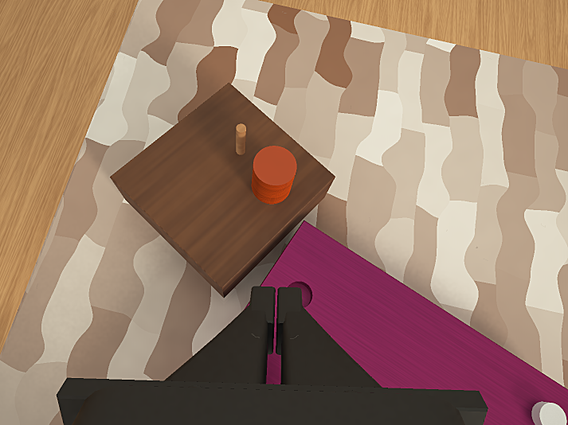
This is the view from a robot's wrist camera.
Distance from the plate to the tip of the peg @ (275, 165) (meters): 0.03
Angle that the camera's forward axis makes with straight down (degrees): 20
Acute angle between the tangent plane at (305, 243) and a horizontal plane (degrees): 0
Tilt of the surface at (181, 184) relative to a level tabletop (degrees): 0
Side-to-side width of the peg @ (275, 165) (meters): 0.02
